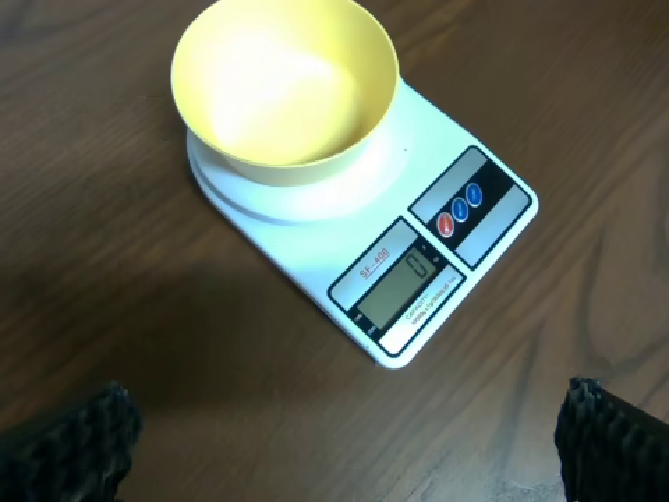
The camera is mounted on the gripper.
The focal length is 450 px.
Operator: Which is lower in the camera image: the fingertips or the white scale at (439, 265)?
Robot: The fingertips
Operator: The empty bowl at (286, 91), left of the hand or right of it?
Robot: Left
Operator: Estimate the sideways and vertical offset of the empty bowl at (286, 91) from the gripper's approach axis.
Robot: 40 millimeters to the left, then 38 millimeters up
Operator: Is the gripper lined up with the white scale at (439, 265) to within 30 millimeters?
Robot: No
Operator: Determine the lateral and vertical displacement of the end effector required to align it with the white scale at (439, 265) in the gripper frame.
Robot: 53 millimeters to the right, then 56 millimeters down
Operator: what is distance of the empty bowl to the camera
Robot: 280 millimeters
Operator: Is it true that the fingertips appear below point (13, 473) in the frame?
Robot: No
